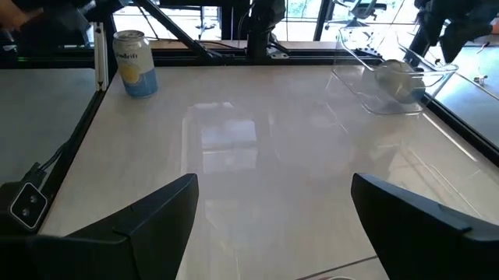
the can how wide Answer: 6.9 centimetres
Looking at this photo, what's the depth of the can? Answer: 46.3 centimetres
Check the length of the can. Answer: 13.2 centimetres
